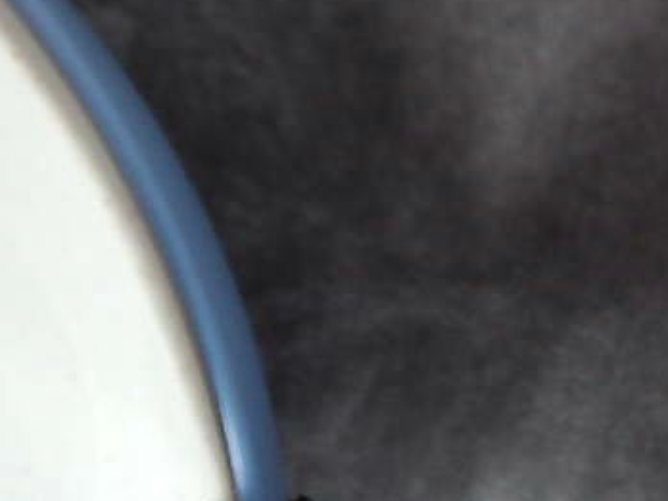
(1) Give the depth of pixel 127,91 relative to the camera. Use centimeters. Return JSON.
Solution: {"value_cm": 10}
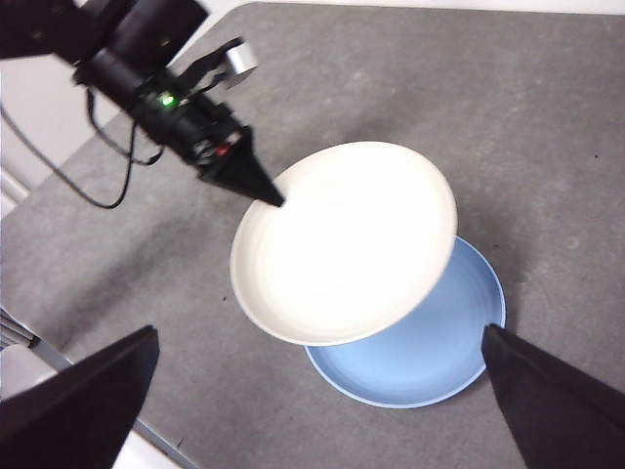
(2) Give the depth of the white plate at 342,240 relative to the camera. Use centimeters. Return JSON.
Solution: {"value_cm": 39}
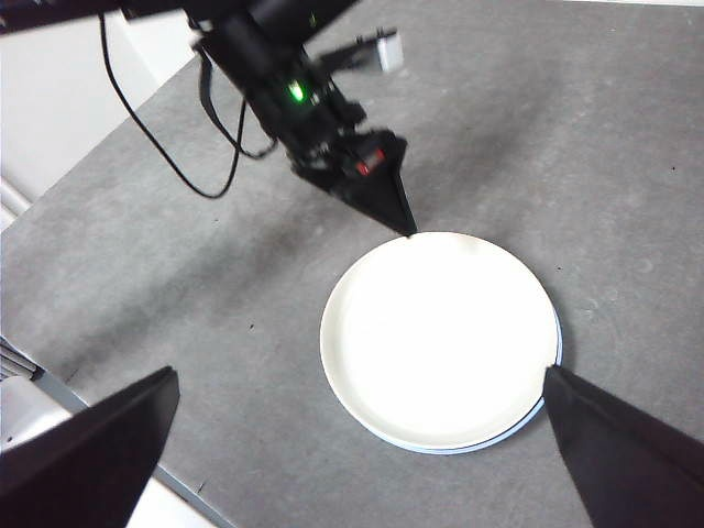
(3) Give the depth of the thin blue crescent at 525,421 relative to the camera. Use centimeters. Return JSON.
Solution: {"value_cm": 39}
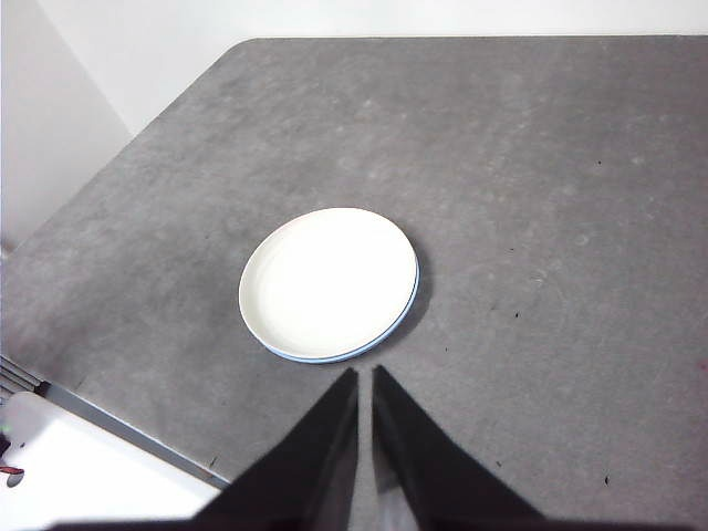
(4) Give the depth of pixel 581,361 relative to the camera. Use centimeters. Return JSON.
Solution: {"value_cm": 45}
